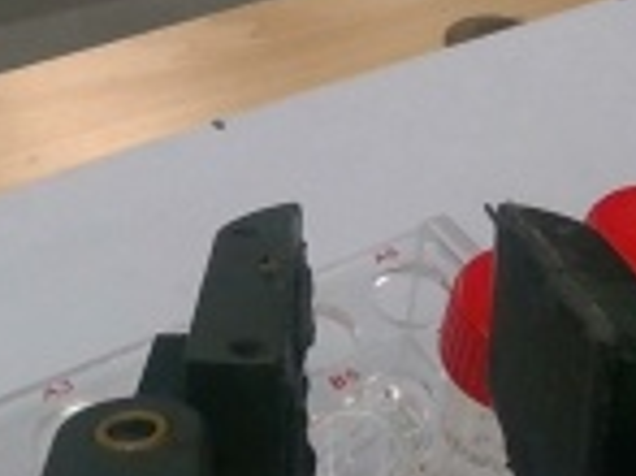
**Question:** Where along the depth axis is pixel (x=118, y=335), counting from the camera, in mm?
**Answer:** 276 mm

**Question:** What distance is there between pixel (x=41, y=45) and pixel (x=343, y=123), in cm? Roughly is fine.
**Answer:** 143 cm

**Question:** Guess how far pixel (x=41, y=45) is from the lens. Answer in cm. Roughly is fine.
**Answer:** 166 cm

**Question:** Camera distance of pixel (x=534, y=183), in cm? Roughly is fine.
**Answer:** 33 cm

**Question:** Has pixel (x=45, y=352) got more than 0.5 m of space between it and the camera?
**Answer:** no

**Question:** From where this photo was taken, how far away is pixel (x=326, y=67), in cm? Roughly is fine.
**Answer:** 42 cm

